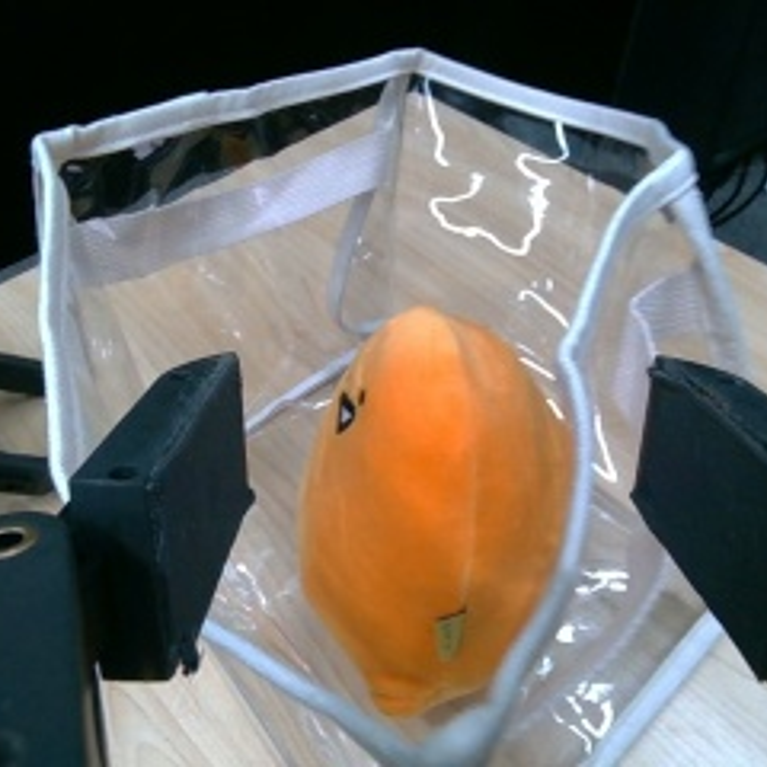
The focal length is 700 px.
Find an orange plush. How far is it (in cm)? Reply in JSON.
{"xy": [436, 487], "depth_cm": 21.9}
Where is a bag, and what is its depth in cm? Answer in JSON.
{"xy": [327, 199], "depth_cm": 33.5}
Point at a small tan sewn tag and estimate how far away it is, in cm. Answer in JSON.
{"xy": [449, 624], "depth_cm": 22.5}
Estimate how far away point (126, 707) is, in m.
0.304
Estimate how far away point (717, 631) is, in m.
0.301
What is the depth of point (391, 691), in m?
0.244
